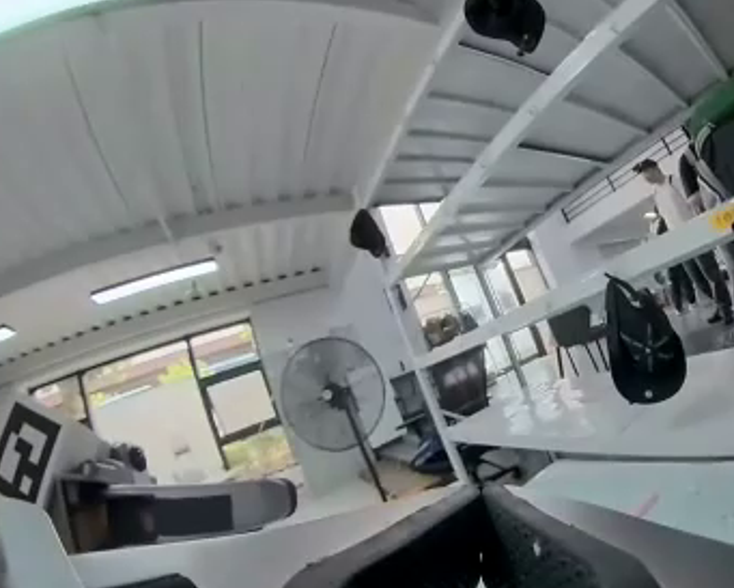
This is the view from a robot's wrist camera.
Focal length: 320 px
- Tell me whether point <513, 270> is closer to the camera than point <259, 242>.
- no
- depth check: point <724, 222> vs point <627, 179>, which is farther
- point <627, 179>
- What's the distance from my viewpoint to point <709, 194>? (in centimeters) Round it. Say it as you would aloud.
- forty-one centimetres
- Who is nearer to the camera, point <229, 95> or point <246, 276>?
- point <229, 95>
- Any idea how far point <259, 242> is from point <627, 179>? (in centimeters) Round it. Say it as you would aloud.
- five hundred seventy-four centimetres
